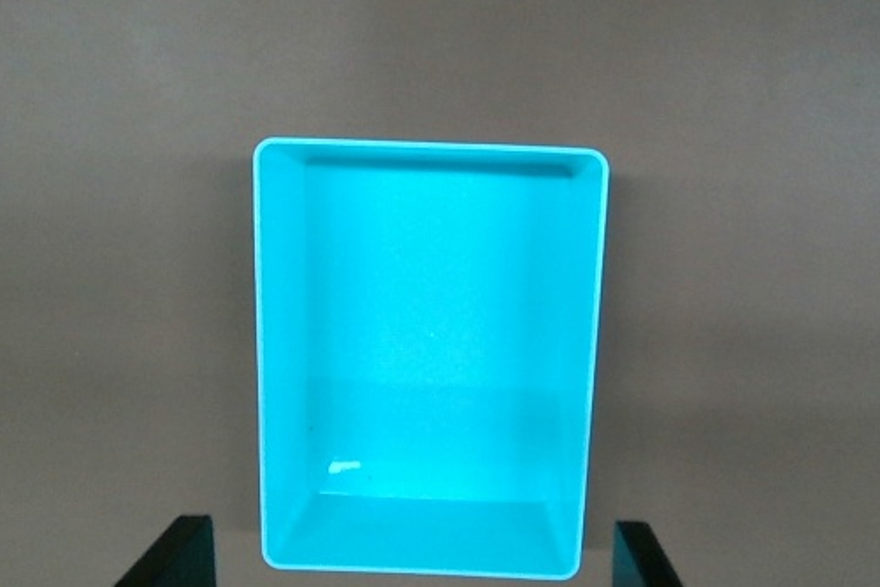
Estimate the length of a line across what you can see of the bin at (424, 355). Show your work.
Actual span ≈ 24.1 cm
Edge pixels: (256, 352), (593, 365)
Span in pixels = √((593 − 256)² + (365 − 352)²) = 337 px
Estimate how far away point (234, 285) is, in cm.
57.8
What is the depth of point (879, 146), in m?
0.550
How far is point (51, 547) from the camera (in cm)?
62.1
